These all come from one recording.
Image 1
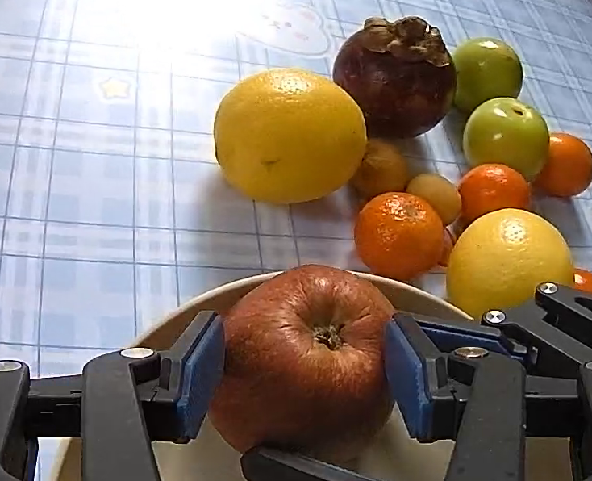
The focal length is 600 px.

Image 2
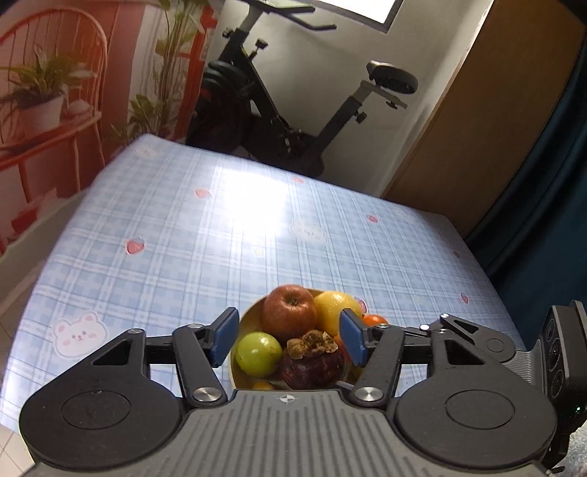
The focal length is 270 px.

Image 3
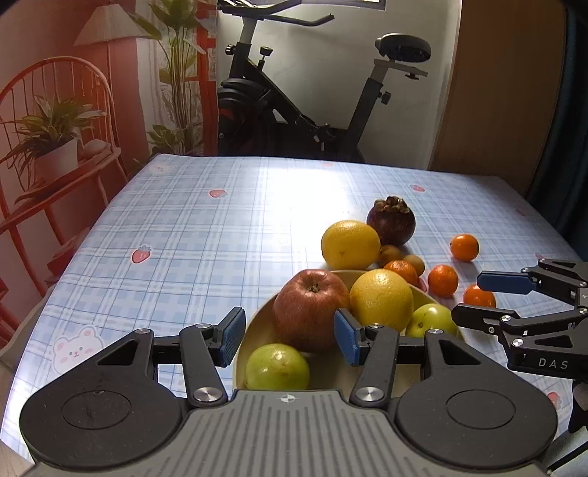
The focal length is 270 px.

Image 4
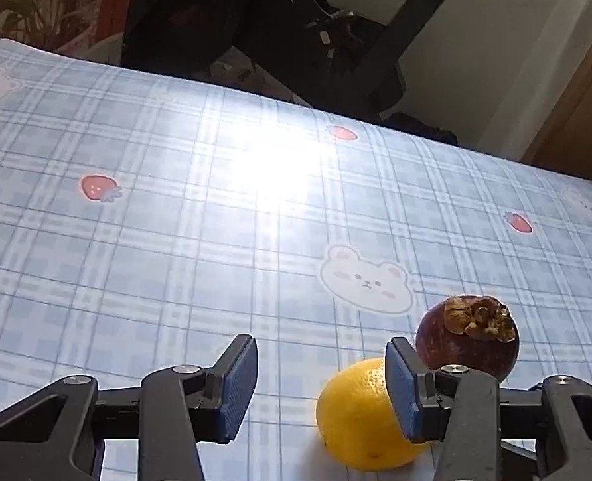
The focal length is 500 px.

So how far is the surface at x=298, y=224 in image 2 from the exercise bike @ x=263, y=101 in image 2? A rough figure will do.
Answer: Approximately 80 centimeters
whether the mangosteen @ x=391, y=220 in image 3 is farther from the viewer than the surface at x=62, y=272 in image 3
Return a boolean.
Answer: False
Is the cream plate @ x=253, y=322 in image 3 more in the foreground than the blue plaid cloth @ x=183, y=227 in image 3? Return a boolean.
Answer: True
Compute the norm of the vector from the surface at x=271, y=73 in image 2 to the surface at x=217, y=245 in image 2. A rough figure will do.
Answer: Approximately 117 centimeters
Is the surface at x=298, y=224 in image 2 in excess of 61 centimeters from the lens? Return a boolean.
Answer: False
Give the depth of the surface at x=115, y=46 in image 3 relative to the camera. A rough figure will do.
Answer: Approximately 46 centimeters
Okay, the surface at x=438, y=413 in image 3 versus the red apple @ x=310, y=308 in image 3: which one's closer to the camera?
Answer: The surface at x=438, y=413 in image 3
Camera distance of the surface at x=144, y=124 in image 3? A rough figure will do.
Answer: Approximately 71 centimeters
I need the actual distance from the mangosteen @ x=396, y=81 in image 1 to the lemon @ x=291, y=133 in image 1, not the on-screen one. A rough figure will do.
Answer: Approximately 7 centimeters
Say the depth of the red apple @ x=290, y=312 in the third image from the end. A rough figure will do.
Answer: Approximately 25 centimeters
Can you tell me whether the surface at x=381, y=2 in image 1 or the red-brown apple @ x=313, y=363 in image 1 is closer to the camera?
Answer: The red-brown apple @ x=313, y=363 in image 1
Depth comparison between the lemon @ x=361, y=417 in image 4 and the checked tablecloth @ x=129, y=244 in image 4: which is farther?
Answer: The checked tablecloth
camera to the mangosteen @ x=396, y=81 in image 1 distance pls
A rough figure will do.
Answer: Approximately 25 centimeters
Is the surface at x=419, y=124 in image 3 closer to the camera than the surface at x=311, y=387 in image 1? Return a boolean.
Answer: False
